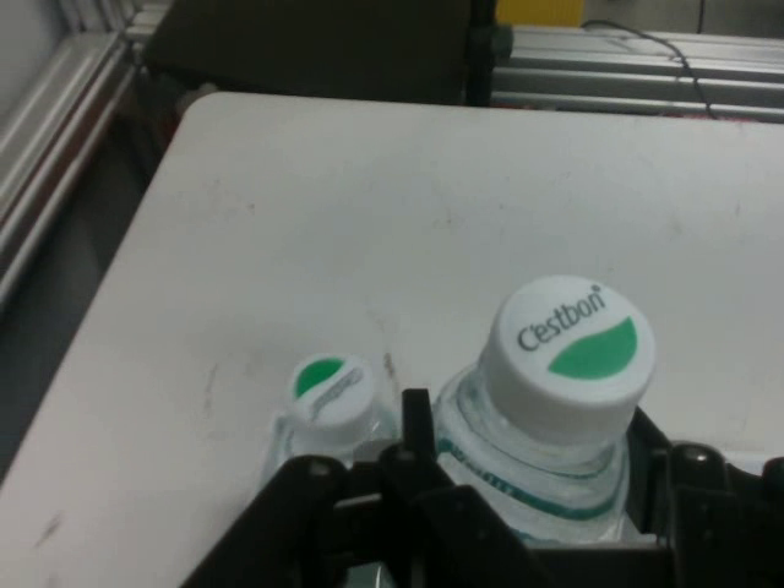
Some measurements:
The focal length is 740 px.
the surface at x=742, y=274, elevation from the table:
0.0 centimetres
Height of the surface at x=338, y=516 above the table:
28.1 centimetres
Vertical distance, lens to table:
40.6 centimetres
